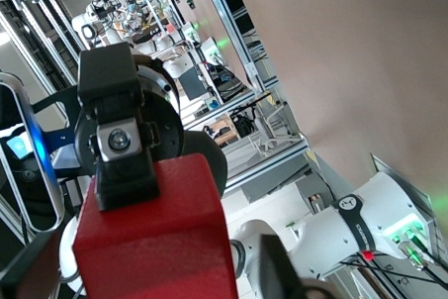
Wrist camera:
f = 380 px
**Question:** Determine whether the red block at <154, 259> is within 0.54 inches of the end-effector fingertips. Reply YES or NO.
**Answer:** NO

